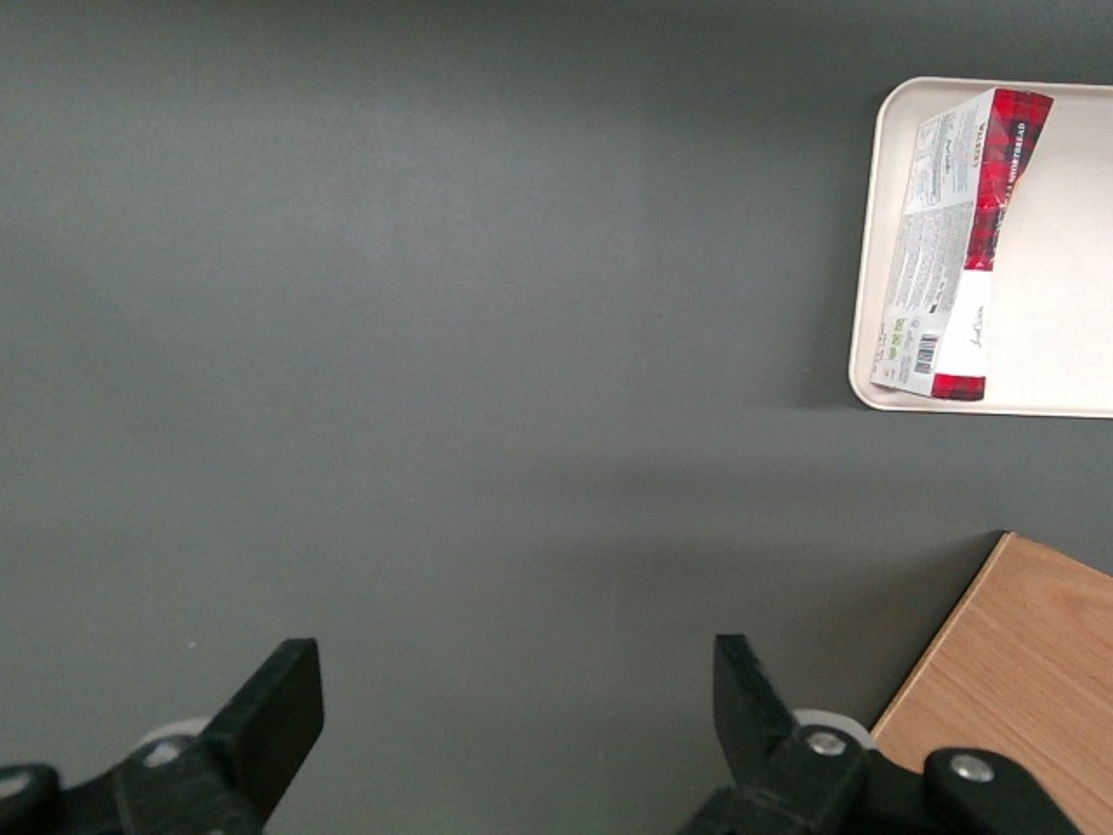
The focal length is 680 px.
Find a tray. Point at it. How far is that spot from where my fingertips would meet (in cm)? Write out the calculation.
Where the fingertips would meet: pixel (511, 642), depth: about 16.3 cm
Tray: pixel (1065, 333), depth: about 57.4 cm
Ahead = object depth - fingertip depth = 57.4 - 16.3 = 41.1 cm
Right of the fingertips: about 44.4 cm
Down from the fingertips: about -13.3 cm
Distance = sqrt(ahead^2 + right^2 + down^2) = sqrt(41.1^2 + 44.4^2 + (-13.3)^2) = 61.9 cm
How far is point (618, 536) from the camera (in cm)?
60.2
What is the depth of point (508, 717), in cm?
63.2
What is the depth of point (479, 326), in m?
0.567
